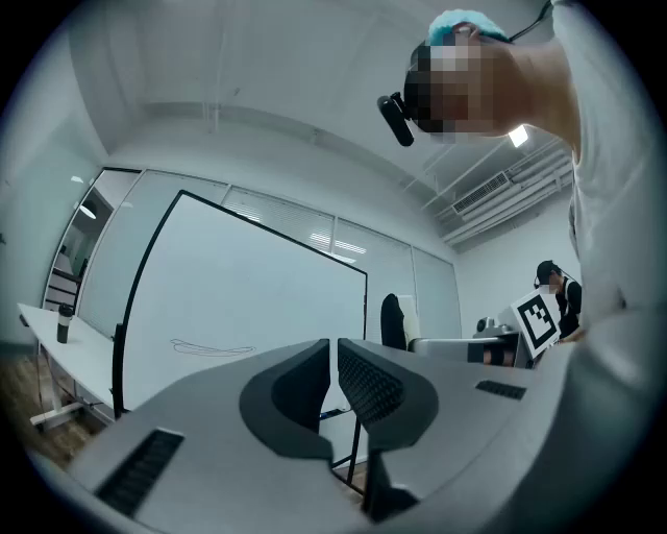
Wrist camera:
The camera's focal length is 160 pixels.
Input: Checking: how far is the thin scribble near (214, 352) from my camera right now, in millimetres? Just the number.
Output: 448
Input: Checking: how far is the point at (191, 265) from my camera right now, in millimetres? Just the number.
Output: 462
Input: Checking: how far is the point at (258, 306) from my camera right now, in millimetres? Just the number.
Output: 605
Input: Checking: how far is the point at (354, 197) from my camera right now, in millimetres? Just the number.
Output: 1755
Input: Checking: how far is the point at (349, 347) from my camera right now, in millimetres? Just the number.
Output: 93
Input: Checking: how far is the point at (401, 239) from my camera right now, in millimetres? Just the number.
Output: 1863
